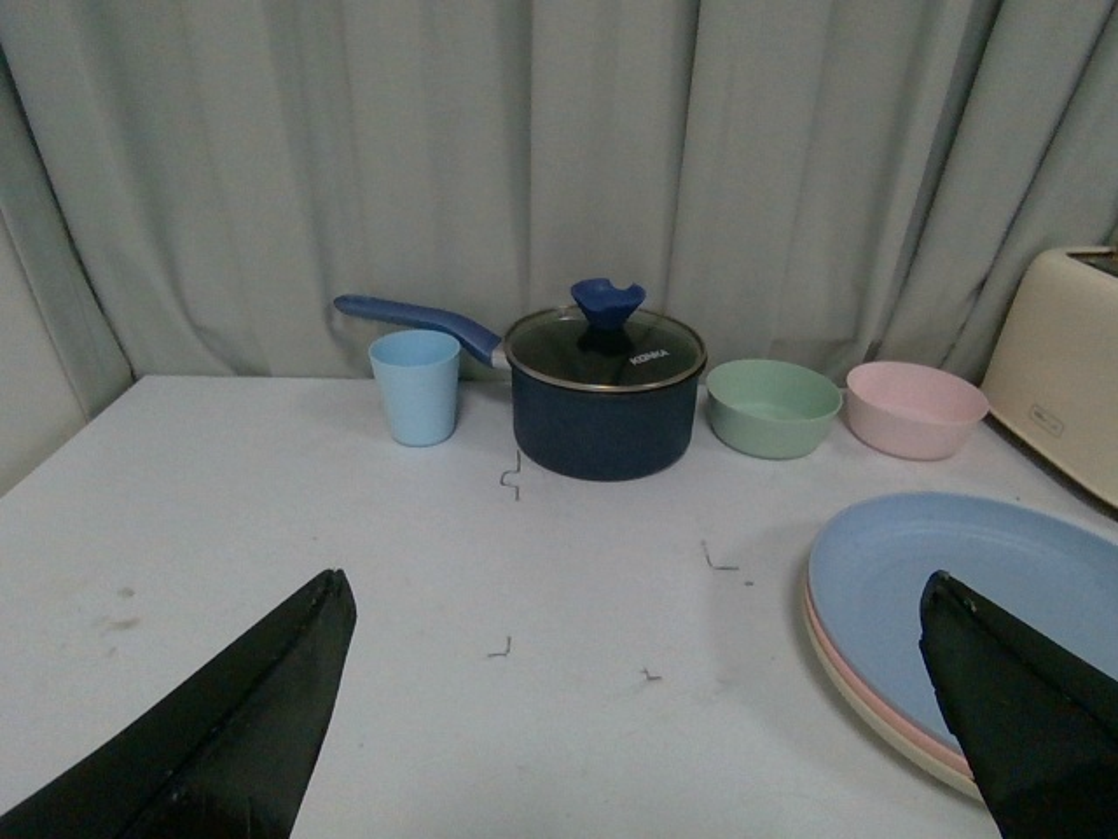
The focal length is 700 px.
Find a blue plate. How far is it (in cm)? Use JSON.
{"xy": [1045, 568], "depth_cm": 46.5}
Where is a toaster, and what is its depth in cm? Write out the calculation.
Position in the image: (1050, 385)
Opposite edges: (1049, 250), (1049, 460)
Span in the image = 460 − 250 = 210 px
True span ≈ 18.6 cm
Distance = focal length × true span / span in the image = 700 × 18.6 / 210 = 62.0 cm
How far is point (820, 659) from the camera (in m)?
0.414
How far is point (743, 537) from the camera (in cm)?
51.8
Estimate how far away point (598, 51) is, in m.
0.524
